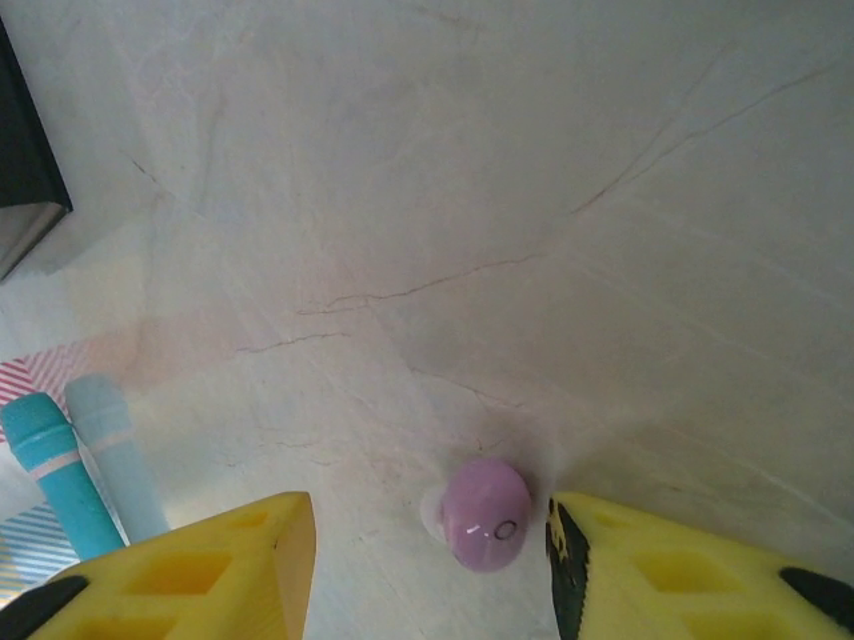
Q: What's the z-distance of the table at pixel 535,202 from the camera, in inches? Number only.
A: 3.1
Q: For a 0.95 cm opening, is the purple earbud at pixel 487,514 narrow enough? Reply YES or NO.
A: NO
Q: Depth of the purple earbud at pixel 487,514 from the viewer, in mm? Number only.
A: 92
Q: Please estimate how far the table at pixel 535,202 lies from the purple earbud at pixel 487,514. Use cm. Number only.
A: 5.4
